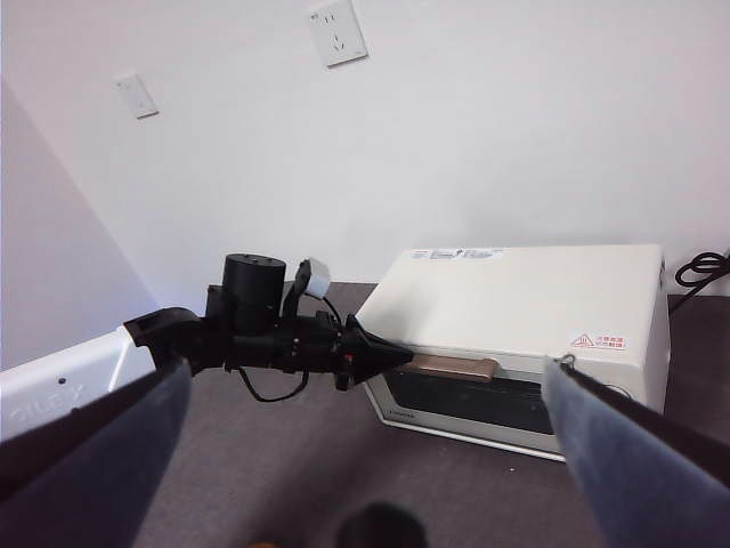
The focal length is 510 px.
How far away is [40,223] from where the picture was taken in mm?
1388

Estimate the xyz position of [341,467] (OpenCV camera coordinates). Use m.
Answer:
(-0.048, 0.288, 0.760)

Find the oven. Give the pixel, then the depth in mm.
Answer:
[536,303], 606 mm

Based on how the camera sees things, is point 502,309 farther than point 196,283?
No

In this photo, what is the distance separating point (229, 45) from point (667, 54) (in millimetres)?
721

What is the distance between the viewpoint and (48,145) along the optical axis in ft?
4.600

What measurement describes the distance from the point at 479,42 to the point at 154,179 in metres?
0.909

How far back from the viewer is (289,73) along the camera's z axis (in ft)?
3.055

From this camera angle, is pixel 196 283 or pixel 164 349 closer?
pixel 164 349

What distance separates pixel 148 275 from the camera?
1.625 meters

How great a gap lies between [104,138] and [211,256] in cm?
38.7

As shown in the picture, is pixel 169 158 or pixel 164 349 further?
pixel 169 158

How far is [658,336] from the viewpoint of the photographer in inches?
23.14

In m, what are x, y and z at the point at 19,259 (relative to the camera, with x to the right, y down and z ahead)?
(-0.931, -0.034, 1.356)

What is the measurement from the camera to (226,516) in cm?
75.6

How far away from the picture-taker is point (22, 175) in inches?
52.89

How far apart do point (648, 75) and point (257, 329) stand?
1.915 feet

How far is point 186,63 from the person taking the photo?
1.031 m
